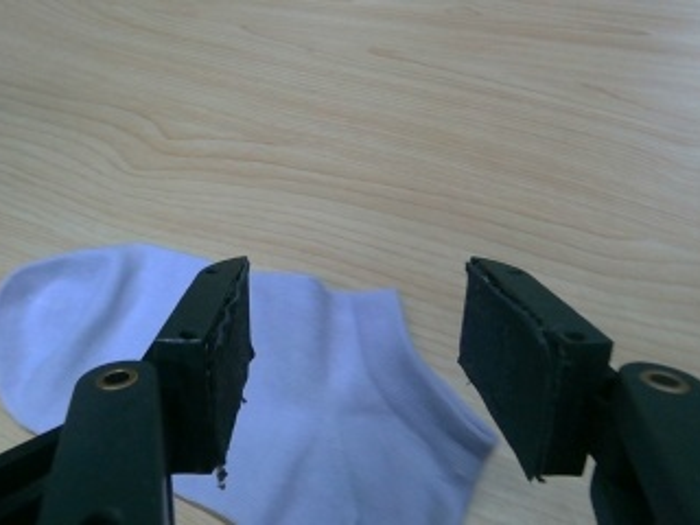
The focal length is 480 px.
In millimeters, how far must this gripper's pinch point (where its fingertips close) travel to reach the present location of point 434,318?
70

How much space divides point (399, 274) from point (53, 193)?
0.565 ft

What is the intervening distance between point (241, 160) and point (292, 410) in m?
0.128

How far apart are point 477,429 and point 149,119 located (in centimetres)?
22.4

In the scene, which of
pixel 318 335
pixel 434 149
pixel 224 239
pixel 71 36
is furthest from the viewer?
pixel 71 36

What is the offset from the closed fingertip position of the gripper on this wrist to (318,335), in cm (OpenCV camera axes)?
(-1.2, 1.9, 5.3)

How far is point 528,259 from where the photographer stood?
7.38 inches

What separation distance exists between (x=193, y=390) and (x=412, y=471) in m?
0.092

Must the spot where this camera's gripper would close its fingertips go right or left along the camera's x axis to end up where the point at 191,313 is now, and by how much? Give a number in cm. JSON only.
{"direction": "left", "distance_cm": 2.7}

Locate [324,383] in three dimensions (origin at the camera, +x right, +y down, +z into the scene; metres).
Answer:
(-0.008, 0.040, 0.156)

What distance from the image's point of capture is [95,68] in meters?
0.285

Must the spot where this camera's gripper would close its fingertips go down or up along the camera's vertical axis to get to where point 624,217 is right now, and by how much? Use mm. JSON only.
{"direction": "up", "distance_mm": 24}

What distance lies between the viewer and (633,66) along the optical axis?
25.5 centimetres

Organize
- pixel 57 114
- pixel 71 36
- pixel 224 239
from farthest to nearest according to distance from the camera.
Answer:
pixel 71 36 > pixel 57 114 > pixel 224 239

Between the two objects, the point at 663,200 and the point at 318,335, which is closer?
the point at 318,335

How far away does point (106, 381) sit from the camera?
0.216ft

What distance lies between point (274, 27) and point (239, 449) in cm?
25.9

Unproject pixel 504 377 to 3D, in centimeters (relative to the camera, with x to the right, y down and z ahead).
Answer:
(2.7, 2.1, 8.7)

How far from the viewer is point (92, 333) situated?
0.561 ft

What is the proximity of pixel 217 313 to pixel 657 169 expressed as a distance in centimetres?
20.9

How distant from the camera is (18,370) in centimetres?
16.3

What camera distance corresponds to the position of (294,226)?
20.3cm

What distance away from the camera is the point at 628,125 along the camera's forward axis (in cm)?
22.9

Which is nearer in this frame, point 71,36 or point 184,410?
point 184,410

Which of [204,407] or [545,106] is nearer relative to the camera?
[204,407]

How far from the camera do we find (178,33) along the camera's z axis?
30.3 cm

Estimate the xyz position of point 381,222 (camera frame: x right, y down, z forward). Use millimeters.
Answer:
(13, -17, 202)
